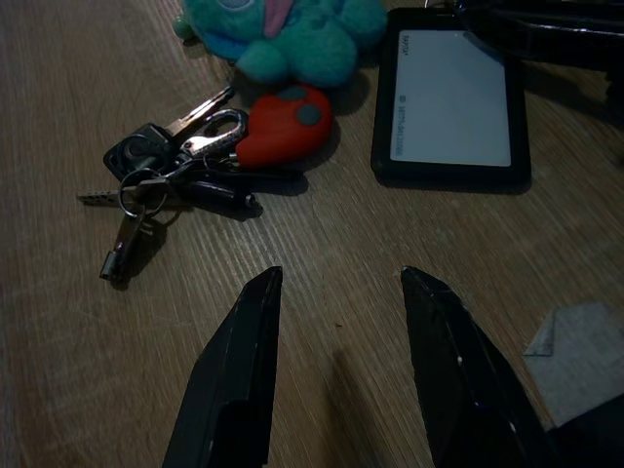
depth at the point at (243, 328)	8.2 cm
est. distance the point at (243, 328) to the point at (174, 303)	10.7 cm
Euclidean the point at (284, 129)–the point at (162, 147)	6.4 cm
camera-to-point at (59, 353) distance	17.6 cm
